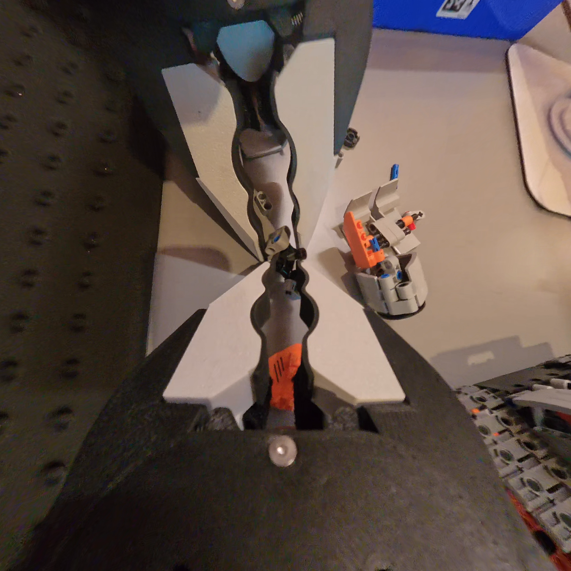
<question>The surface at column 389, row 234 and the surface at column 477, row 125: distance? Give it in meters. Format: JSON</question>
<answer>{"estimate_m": 0.191}</answer>
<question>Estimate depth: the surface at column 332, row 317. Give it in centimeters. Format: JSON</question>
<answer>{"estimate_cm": 9.0}</answer>
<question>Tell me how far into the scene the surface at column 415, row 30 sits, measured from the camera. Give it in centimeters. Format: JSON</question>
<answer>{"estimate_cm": 25.7}</answer>
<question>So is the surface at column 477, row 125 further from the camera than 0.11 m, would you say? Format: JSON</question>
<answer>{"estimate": true}</answer>
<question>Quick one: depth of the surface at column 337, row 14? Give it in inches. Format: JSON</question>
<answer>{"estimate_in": 3.3}</answer>
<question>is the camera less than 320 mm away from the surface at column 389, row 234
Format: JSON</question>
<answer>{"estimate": true}</answer>
